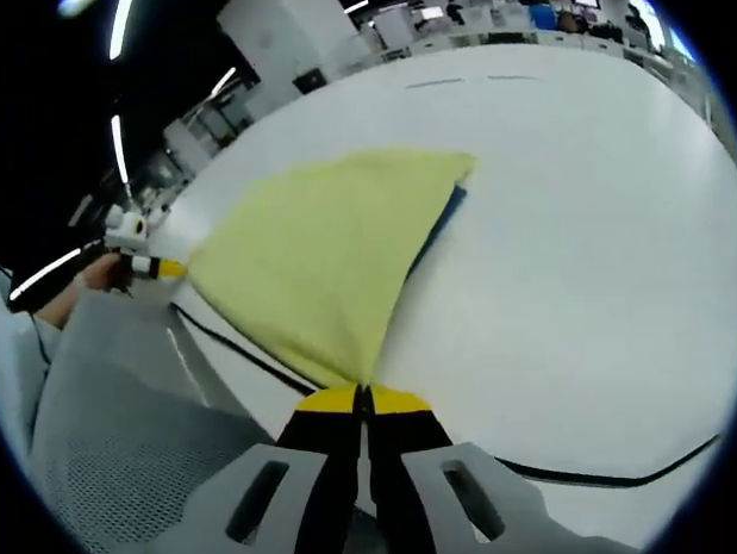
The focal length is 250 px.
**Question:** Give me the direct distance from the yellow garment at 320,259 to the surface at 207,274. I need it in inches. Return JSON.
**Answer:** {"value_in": 7}

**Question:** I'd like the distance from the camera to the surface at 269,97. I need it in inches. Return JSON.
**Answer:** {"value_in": 66}

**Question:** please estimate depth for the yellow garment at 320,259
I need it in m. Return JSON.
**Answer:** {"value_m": 0.18}

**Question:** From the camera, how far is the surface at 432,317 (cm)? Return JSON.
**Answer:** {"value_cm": 13}

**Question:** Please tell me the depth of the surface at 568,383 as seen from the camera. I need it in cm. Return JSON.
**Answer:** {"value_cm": 8}

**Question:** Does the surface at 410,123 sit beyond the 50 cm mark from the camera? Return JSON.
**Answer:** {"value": false}

